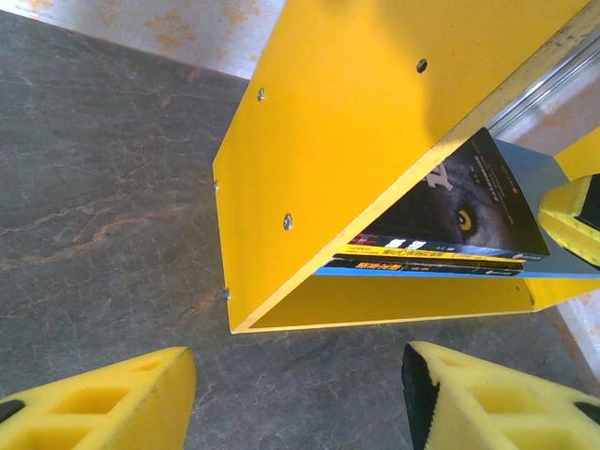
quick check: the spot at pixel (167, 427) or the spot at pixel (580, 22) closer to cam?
the spot at pixel (167, 427)
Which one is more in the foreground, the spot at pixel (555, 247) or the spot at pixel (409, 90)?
the spot at pixel (409, 90)
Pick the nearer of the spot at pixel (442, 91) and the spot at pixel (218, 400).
the spot at pixel (442, 91)
